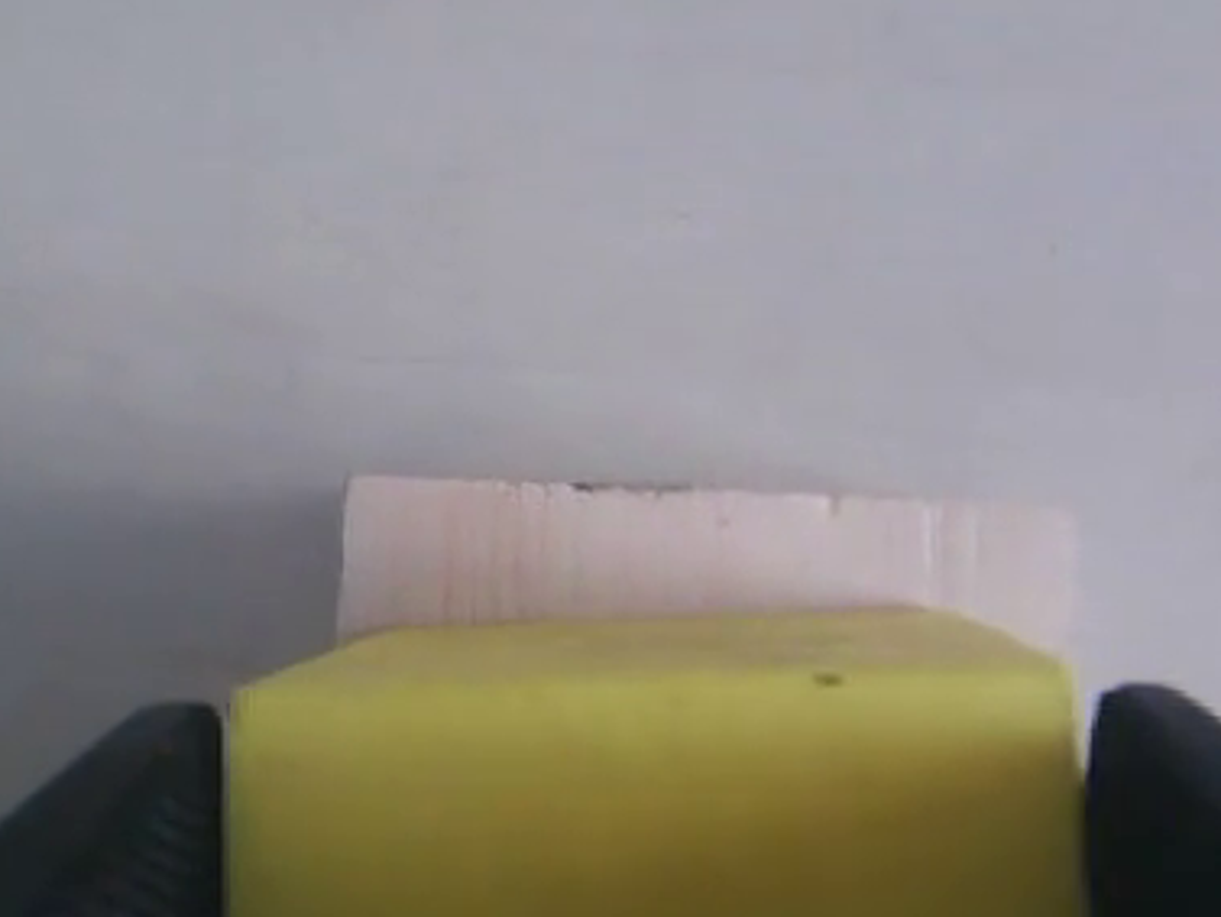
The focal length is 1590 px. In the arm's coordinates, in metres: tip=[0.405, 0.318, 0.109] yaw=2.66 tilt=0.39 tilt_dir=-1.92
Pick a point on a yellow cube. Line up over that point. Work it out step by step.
Yellow cube: pixel (633, 915)
Going straight down, the gripper lands at: (659, 818)
Offset right in the picture ≈ -0.002 m
Offset up in the picture ≈ -0.001 m
Picture right, in the arm's axes = (cos(yaw), sin(yaw)) = (cos(2.66), sin(2.66)) = (-0.886, 0.463)
Picture up, in the arm's axes = (-sin(yaw), cos(yaw)) = (-0.463, -0.886)
Move = offset right * picture right + offset up * picture up = -0.002 * (-0.886, 0.463) + (-0.001) * (-0.463, -0.886) = (0.002, 0.000) m
Target = tip + move = (0.405, 0.318) + (0.002, 0.000) = (0.407, 0.318) m
Distance to move = sqrt(0.002^2 + 0.000^2) = 0.002 m
Lined up before the move (within 0.02 m)? 0.002 < 0.02, so yes
